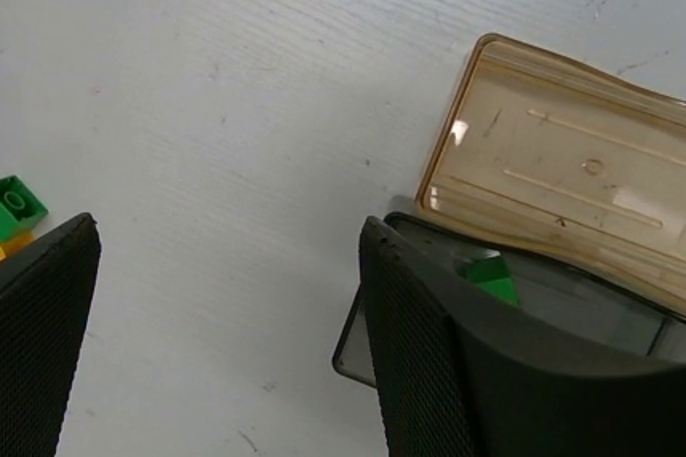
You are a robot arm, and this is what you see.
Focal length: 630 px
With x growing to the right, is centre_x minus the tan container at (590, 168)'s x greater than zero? no
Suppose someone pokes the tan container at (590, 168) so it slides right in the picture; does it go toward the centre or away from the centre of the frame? away from the centre
